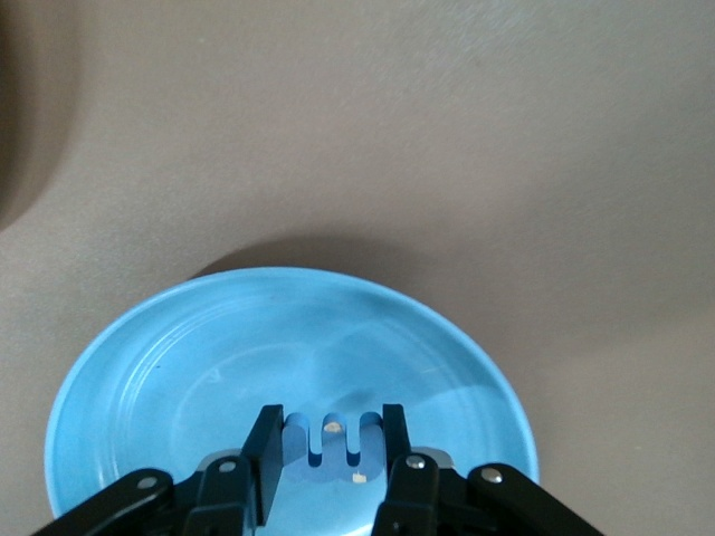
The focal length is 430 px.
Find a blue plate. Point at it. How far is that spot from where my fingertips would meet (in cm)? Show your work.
Where the fingertips would meet: pixel (331, 427), depth ~ 16.4 cm
Blue plate: pixel (170, 388), depth ~ 18.6 cm
Ahead = object depth - fingertip depth = 18.6 - 16.4 = 2.2 cm
Right of the fingertips ~ -7.1 cm
Down from the fingertips ~ -0.9 cm
Distance = sqrt(ahead**2 + right**2 + down**2) = sqrt(2.2**2 + (-7.1)**2 + (-0.9)**2) = 7.5 cm
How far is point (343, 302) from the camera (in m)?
0.167
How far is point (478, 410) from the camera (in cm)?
17.6
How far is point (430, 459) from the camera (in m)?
0.116
